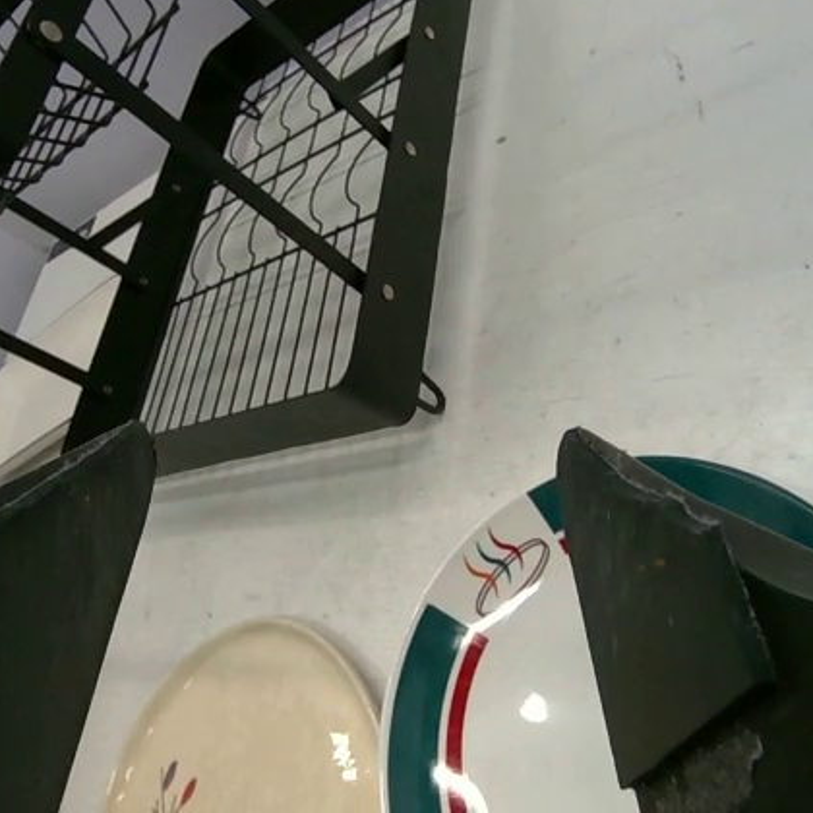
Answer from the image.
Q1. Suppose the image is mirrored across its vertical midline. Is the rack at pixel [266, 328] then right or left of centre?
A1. right

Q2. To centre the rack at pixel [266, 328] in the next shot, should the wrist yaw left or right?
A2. left

